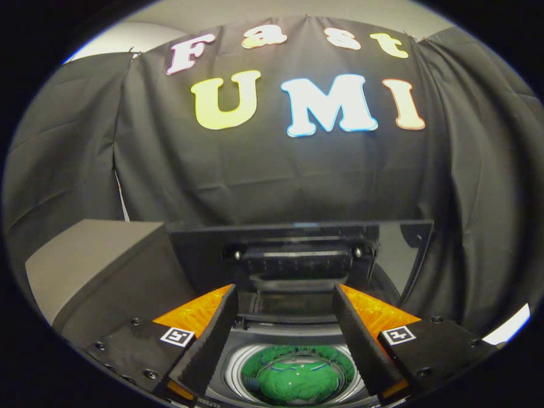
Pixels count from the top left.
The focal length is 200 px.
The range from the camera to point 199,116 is 76.9 cm.
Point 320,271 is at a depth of 22.1 cm.
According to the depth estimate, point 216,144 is 79.4 cm from the camera.
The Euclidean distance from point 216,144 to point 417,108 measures 91.4 cm.
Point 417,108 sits 57.2 cm from the camera.
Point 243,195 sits 82.4 cm from the camera.
